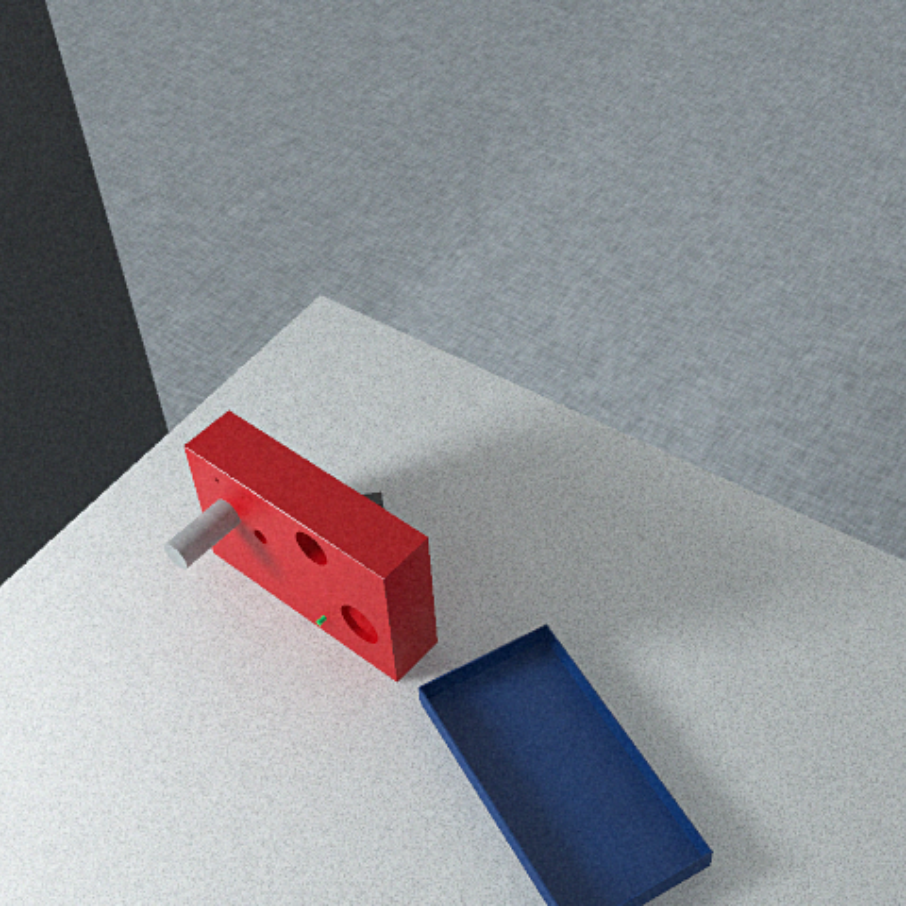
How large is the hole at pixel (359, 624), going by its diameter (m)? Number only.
0.040
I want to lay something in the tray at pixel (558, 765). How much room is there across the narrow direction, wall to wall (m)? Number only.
0.117
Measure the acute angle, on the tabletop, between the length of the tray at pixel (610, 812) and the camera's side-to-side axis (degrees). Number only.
61
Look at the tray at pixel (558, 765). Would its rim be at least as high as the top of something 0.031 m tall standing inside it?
no
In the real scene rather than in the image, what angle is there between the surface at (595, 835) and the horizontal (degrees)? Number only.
0
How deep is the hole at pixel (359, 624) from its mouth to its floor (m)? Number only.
0.007
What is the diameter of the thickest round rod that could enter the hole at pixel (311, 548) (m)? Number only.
0.034
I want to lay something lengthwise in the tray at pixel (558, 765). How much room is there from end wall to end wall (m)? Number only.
0.231
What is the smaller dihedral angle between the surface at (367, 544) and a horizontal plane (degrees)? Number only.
0
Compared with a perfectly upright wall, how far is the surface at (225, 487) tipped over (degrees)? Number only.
1
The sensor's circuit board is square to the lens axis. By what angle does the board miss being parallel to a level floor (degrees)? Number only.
42
